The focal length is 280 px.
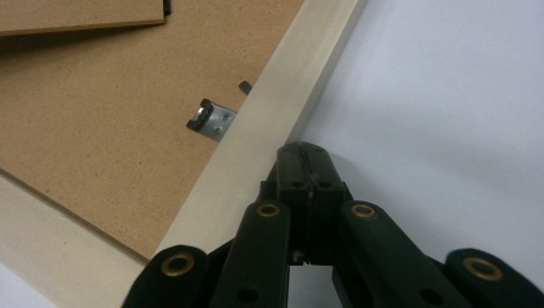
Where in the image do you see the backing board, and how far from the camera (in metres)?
[109, 121], 0.124 metres

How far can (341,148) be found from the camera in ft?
0.389

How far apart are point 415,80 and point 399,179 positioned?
0.049 meters

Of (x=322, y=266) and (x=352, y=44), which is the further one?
(x=352, y=44)

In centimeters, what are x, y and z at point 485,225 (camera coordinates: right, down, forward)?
(7.8, 2.6, 10.0)

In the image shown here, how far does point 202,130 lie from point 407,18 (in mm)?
119

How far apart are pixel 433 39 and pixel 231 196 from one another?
12.4cm

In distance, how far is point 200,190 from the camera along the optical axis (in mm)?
92

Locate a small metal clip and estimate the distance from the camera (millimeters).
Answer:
[212, 119], 104 millimeters

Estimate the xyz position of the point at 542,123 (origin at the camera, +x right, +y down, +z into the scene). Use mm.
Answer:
(109, -12, 112)

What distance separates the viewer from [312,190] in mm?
75

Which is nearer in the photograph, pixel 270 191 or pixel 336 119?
pixel 270 191

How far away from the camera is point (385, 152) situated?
11.6cm

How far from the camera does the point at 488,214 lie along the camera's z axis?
0.102 m

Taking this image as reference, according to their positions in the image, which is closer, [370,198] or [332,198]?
[332,198]

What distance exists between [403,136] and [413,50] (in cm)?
4.7

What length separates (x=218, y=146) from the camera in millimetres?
96

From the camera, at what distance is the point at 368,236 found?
62mm

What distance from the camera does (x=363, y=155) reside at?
0.116 m
